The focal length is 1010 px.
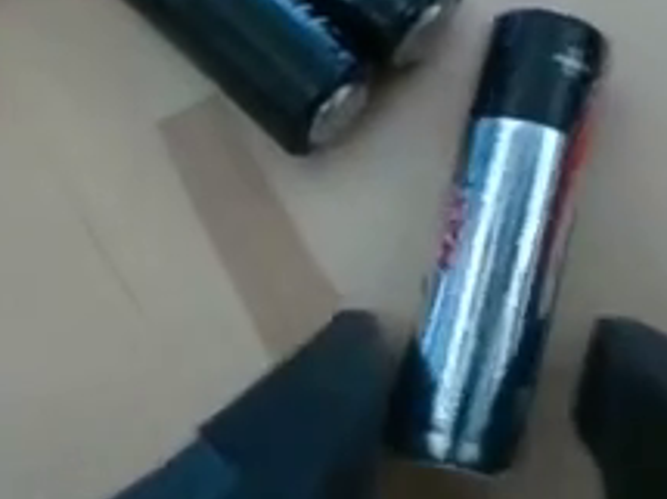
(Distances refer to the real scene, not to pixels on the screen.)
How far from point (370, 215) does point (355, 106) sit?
0.01 m

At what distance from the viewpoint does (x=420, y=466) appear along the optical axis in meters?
0.10

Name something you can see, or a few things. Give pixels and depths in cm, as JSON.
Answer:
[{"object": "silvery battery", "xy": [494, 240], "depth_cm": 9.2}]

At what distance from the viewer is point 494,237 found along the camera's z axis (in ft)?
0.30

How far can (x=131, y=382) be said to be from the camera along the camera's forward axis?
98 millimetres

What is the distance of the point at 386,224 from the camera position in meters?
0.10

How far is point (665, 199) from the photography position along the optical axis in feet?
0.32

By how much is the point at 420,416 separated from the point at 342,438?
0.01 m

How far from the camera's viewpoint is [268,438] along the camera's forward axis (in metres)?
0.08

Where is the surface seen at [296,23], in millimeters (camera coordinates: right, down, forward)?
(-3, -21, 95)

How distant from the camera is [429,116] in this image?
3.97 inches

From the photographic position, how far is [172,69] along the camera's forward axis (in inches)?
4.07

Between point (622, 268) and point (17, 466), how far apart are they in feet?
0.20

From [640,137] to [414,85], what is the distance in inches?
0.92

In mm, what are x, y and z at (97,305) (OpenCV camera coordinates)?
(-23, 5, 99)
